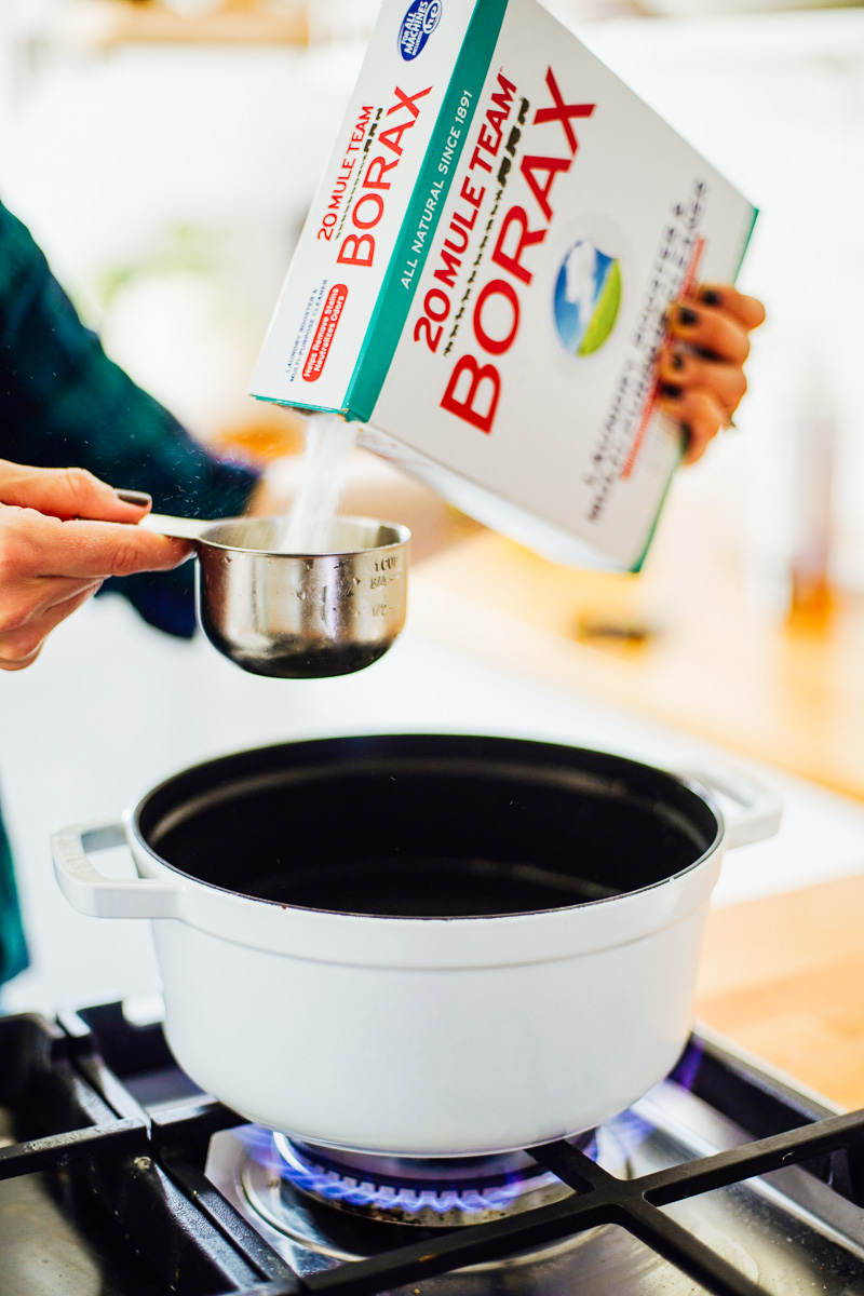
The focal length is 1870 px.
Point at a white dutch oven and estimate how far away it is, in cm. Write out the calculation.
Position in the image: (421, 932)
Opposite edges: (64, 890), (701, 932)
Apparent size = √((701 − 64)² + (932 − 890)²) = 638 px
Actual size ≈ 24.2 cm
Distance = focal length × actual size / apparent size = 1870 × 24.2 / 638 = 70.9 cm
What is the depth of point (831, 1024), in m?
0.883
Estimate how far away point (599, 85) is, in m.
0.845
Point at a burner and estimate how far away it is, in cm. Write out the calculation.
Position in the image: (394, 1184)
Opposite edges: (241, 1175), (570, 1191)
Apparent size = √((570 − 241)² + (1191 − 1175)²) = 329 px
Actual size ≈ 13.0 cm
Distance = focal length × actual size / apparent size = 1870 × 13.0 / 329 = 73.9 cm
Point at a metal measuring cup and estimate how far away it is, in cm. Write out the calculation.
Position in the image: (297, 594)
Opposite edges: (138, 524), (403, 609)
Apparent size = √((403 − 138)² + (609 − 524)²) = 278 px
Actual size ≈ 11.5 cm
Distance = focal length × actual size / apparent size = 1870 × 11.5 / 278 = 77.4 cm
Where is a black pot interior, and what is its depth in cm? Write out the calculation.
Position in the image: (427, 823)
Opposite edges: (136, 823), (716, 828)
Apparent size = √((716 − 136)² + (828 − 823)²) = 580 px
Actual size ≈ 27.0 cm
Distance = focal length × actual size / apparent size = 1870 × 27.0 / 580 = 87.1 cm
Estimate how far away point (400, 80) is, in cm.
77.5
